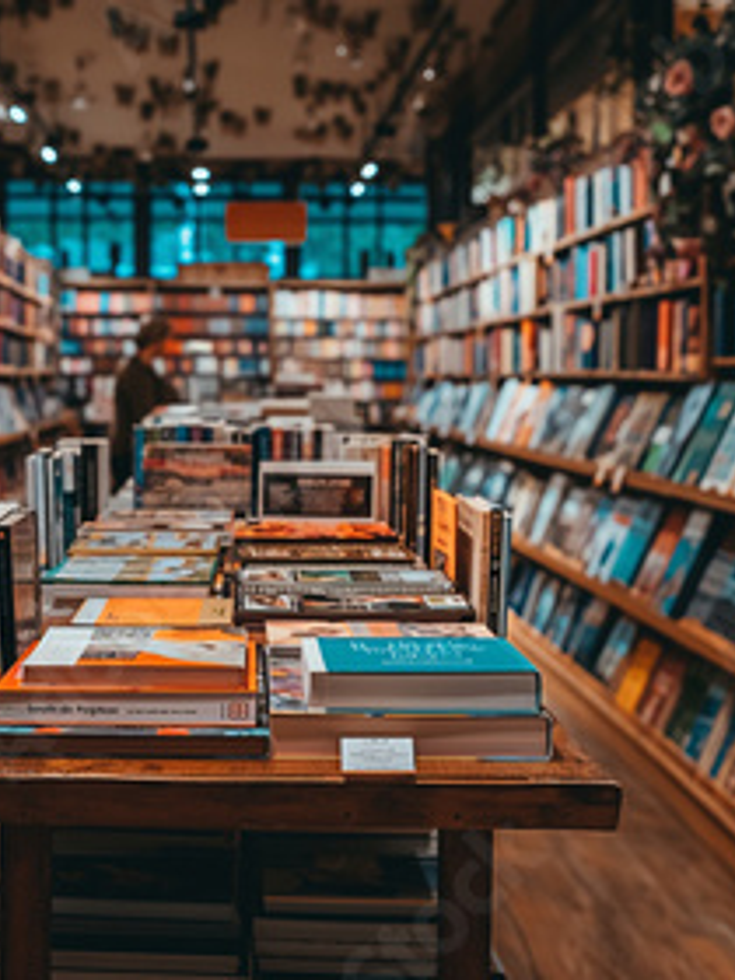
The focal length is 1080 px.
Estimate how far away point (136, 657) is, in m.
1.295
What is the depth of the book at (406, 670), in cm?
127.1
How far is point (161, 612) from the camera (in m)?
1.660
